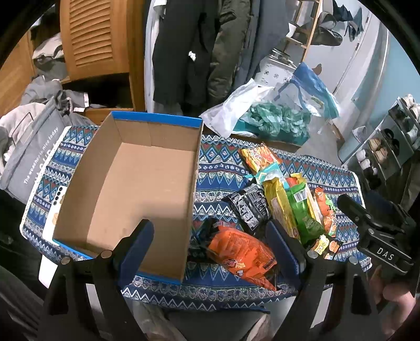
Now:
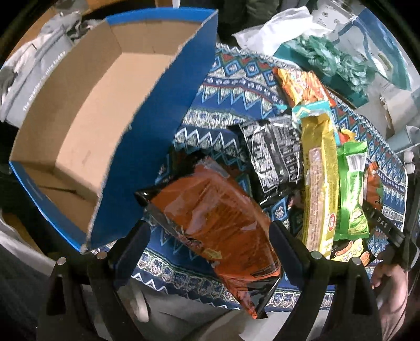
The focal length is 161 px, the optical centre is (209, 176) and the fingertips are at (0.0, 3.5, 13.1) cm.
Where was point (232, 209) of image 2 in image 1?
[245, 240]
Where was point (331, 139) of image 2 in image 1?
[281, 190]
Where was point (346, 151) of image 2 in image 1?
[293, 191]
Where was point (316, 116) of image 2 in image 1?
[270, 180]
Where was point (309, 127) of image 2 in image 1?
[268, 187]
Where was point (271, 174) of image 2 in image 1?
[253, 220]
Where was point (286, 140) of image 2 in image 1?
[256, 199]
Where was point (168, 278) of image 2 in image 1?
[213, 297]
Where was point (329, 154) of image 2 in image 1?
[282, 198]
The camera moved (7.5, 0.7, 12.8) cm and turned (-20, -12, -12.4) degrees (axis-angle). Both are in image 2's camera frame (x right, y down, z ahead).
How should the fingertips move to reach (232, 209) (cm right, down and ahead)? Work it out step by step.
Match in image 1: (245, 240)
Lens distortion: too large to triangulate
Depth by eye ≈ 11.8 cm
Right of the camera = (x − centre x) × depth / focal length = (232 − 209) × 11.8 / 161 = 1.7 cm
Down from the camera = (y − centre y) × depth / focal length = (209 − 176) × 11.8 / 161 = 2.4 cm
From the fingertips = (right, down, depth) − fingertips = (1.7, 2.4, 11.8) − (0.0, 3.5, 13.1) = (1.7, -1.1, -1.3) cm
Is that point where the fingertips would close? maybe
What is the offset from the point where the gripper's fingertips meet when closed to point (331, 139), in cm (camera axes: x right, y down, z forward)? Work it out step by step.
Match in image 1: (281, 190)
Lens distortion: too large to triangulate
Depth by eye ≈ 13.9 cm
Right of the camera ≈ 13.7 cm
Down from the camera ≈ -4.2 cm
From the fingertips = (right, down, depth) − fingertips = (13.7, -4.2, 13.9) − (0.0, 3.5, 13.1) = (13.7, -7.7, 0.8) cm
Is that point where the fingertips would close? no
